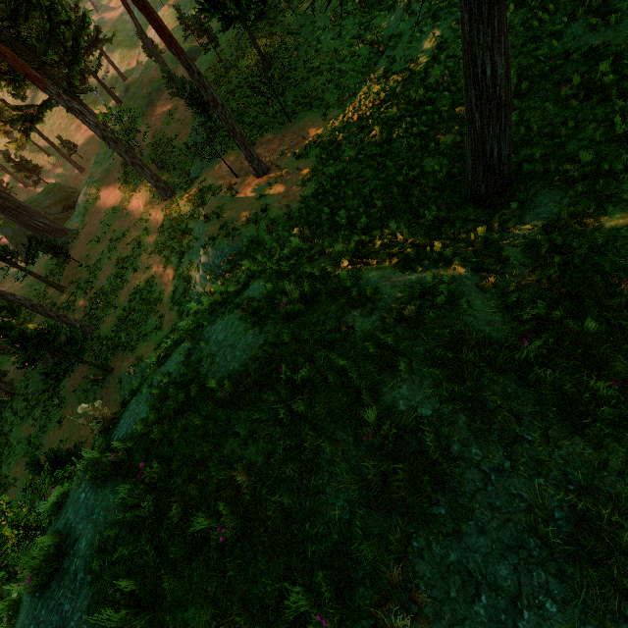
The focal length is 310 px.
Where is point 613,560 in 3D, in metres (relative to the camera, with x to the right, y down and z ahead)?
(2.16, 1.78, 2.27)

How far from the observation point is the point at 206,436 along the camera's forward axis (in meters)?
4.44

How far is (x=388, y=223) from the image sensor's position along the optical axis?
29.9ft

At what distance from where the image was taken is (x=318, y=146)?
49.0ft

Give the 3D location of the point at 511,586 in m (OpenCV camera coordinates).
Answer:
(1.52, 2.09, 2.41)

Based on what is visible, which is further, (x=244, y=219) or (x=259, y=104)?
(x=259, y=104)

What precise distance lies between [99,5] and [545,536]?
323ft

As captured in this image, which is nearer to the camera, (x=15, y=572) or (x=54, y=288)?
(x=15, y=572)

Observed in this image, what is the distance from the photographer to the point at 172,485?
420cm

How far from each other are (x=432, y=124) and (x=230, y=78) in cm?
2062

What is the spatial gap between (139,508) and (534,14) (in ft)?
50.0

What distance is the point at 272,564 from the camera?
123 inches

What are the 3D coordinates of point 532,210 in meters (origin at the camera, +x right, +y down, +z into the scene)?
(4.81, -2.28, 6.91)

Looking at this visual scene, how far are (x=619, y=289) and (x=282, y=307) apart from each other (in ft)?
16.9

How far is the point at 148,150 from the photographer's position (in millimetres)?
29422

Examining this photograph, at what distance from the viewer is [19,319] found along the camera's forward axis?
21328 millimetres

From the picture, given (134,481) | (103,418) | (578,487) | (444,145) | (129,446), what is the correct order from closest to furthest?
(578,487) < (134,481) < (129,446) < (103,418) < (444,145)

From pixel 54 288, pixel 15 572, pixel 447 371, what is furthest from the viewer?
pixel 54 288

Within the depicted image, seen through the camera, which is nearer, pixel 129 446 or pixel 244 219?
pixel 129 446

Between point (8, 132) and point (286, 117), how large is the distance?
54.3 metres

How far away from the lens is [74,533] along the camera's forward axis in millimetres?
4598

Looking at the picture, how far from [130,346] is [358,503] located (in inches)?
755

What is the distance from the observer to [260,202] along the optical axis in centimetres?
1526
